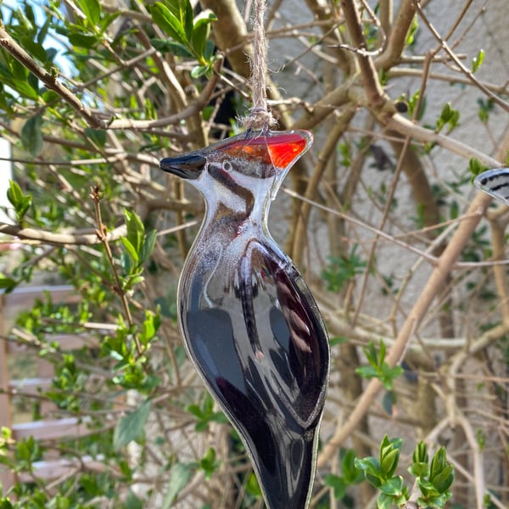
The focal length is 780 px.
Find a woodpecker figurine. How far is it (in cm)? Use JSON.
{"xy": [254, 311], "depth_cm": 29.5}
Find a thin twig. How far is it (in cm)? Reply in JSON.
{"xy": [110, 260], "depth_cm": 36.0}
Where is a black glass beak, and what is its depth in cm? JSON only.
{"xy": [184, 165], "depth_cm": 29.7}
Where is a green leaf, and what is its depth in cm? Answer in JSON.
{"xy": [131, 426], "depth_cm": 45.1}
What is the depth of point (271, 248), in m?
0.300
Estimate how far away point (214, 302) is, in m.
0.296
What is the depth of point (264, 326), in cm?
29.4
